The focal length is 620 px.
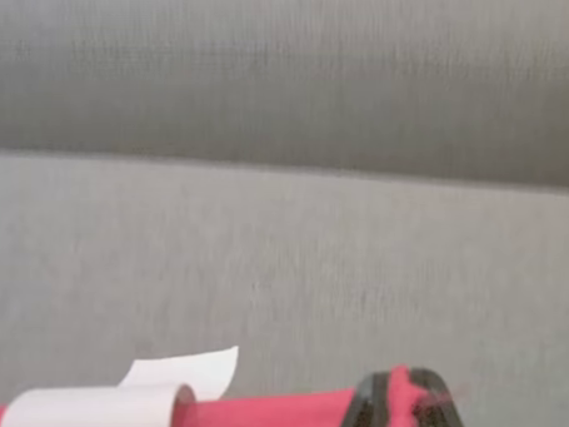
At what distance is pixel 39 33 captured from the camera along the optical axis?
430mm

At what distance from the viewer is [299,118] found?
42.0 cm

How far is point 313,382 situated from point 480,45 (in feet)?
0.976

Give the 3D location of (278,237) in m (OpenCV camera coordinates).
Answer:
(-0.002, 0.010, 0.260)

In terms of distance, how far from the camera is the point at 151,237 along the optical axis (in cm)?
26.0

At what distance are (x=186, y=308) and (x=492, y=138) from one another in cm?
27.7

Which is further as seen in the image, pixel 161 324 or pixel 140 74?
pixel 140 74

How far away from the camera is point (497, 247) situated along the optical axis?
0.837 feet

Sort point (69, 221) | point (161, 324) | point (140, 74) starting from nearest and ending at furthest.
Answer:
point (161, 324) < point (69, 221) < point (140, 74)

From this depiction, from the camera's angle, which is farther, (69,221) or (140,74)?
(140,74)

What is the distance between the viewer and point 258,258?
250 millimetres

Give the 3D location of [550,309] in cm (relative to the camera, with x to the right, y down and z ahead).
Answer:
(10.4, 3.6, 22.7)

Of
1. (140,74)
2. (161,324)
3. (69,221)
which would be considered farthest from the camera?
(140,74)

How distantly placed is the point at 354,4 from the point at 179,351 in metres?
0.292

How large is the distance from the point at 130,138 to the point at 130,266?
198 millimetres

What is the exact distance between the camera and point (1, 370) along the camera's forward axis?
214mm

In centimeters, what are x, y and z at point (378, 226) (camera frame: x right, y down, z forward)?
(4.0, 0.5, 26.7)

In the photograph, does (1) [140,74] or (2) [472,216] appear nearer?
(2) [472,216]

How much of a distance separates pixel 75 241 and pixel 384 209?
0.126 metres

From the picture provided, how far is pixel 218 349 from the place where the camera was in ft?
0.707

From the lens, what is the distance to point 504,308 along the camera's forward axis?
0.227m

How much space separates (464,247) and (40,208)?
0.574 ft

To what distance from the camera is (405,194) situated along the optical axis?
284 millimetres
